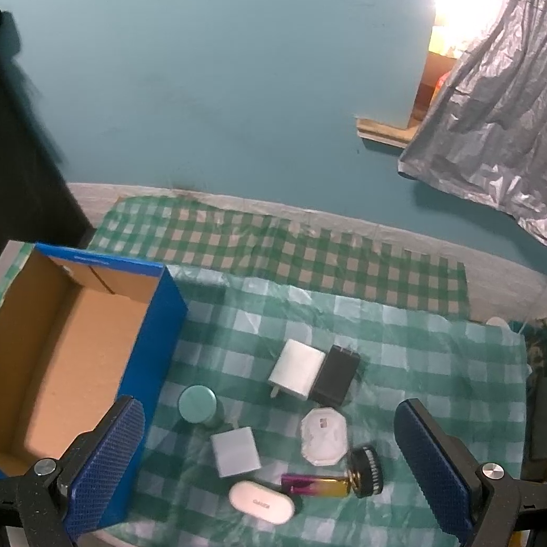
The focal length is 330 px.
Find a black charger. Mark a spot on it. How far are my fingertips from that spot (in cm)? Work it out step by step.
Where the fingertips would meet: at (270, 401), depth: about 12.9 cm
Black charger: at (336, 377), depth: about 35.9 cm
Ahead = object depth - fingertip depth = 35.9 - 12.9 = 23.0 cm
Right of the fingertips: about 7.7 cm
Down from the fingertips: about 3.8 cm
Distance = sqrt(ahead^2 + right^2 + down^2) = sqrt(23.0^2 + 7.7^2 + 3.8^2) = 24.6 cm
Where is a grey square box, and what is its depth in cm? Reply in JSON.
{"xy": [236, 452], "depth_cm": 33.6}
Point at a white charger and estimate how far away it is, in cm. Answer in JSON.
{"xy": [296, 376], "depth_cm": 37.2}
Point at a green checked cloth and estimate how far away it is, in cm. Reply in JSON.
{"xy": [413, 351], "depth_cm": 40.7}
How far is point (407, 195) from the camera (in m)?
0.73
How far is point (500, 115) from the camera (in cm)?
41.0
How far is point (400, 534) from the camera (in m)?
0.30
